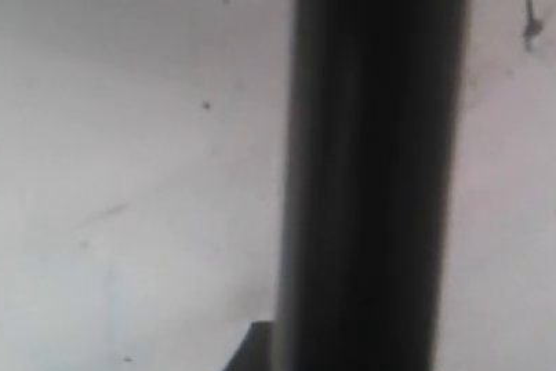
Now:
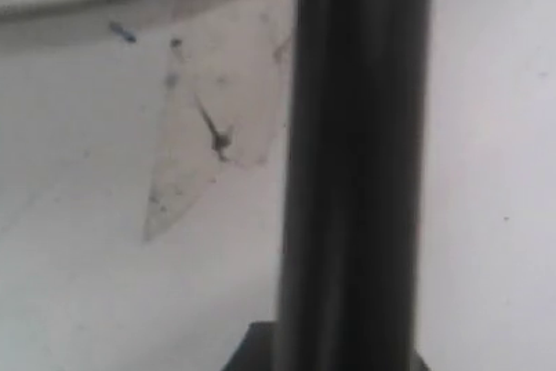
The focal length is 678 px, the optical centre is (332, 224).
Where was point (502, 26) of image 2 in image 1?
out of view
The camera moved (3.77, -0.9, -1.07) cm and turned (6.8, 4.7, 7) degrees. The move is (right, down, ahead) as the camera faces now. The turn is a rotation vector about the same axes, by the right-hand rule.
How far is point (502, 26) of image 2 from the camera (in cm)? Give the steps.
In image 1: out of view, so can't triangulate
Depth: about 12.6 cm
